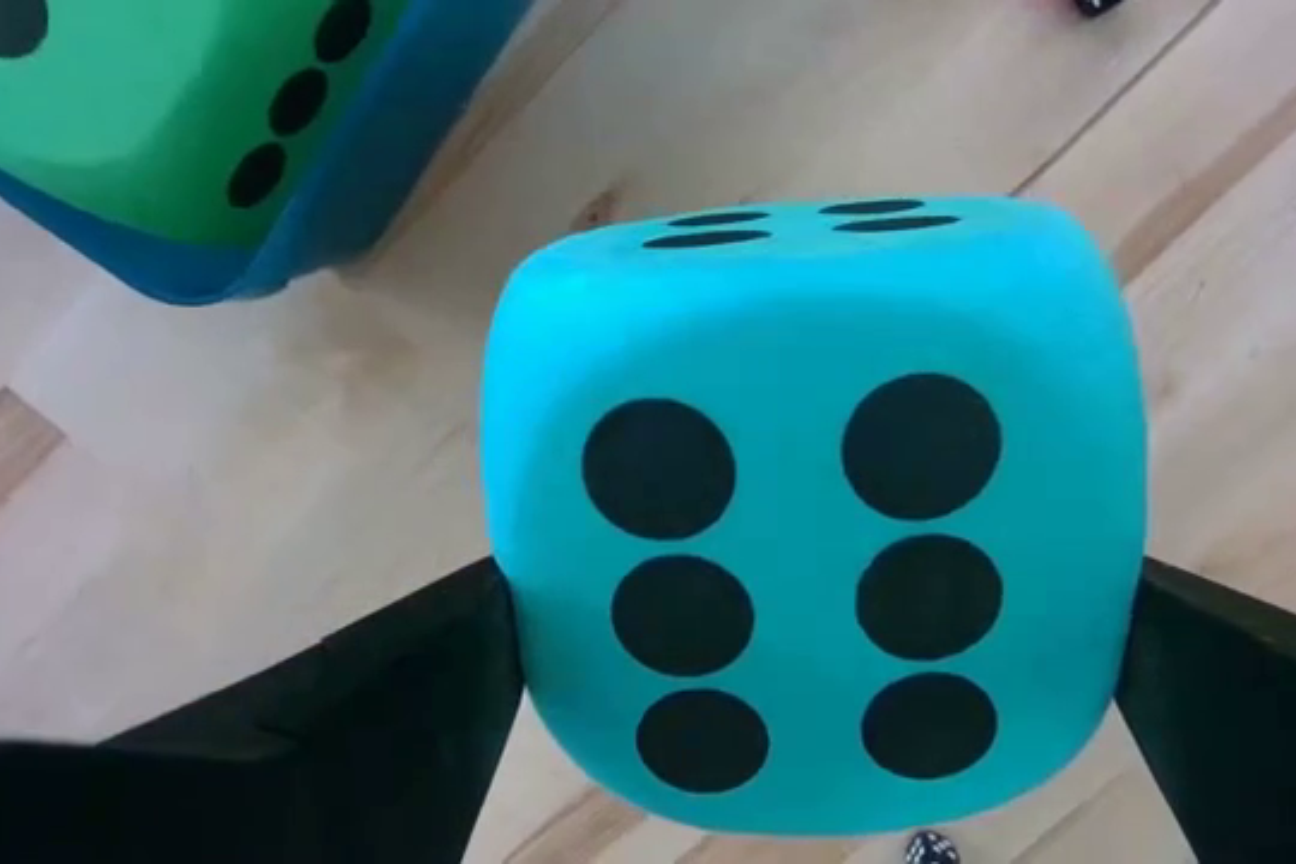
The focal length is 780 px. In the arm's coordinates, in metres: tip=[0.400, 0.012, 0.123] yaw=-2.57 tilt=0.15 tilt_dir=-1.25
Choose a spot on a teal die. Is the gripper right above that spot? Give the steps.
Teal die: pixel (817, 406)
Going straight down, the gripper lands at: (818, 574)
Error right in the picture: about -0.003 m
Error up in the picture: about 0.028 m
Picture right, in the arm's axes = (cos(yaw), sin(yaw)) = (cos(-2.57), sin(-2.57)) = (-0.841, -0.541)
Picture up, in the arm's axes = (-sin(yaw), cos(yaw)) = (0.541, -0.841)
Move = error right * picture right + error up * picture up = -0.003 * (-0.841, -0.541) + 0.028 * (0.541, -0.841) = (0.018, -0.022) m
Goal = tip + move = (0.400, 0.012) + (0.018, -0.022) = (0.418, -0.010) m
Length of the move = sqrt(0.018^2 + (-0.022)^2) = 0.028 m
Lined up (within 0.02 m)? 0.028 >= 0.02, so no
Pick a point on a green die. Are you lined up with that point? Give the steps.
Green die: pixel (154, 104)
Going straight down, the gripper lands at: (818, 574)
Error right in the picture: about -0.121 m
Error up in the picture: about 0.076 m
Picture right, in the arm's axes = (cos(yaw), sin(yaw)) = (cos(-2.57), sin(-2.57)) = (-0.841, -0.541)
Picture up, in the arm's axes = (-sin(yaw), cos(yaw)) = (0.541, -0.841)
Move = error right * picture right + error up * picture up = -0.121 * (-0.841, -0.541) + 0.076 * (0.541, -0.841) = (0.143, 0.002) m
Goal = tip + move = (0.400, 0.012) + (0.143, 0.002) = (0.543, 0.014) m
Length of the move = sqrt(0.143^2 + 0.002^2) = 0.143 m
Lined up (within 0.02 m)? 0.143 >= 0.02, so no
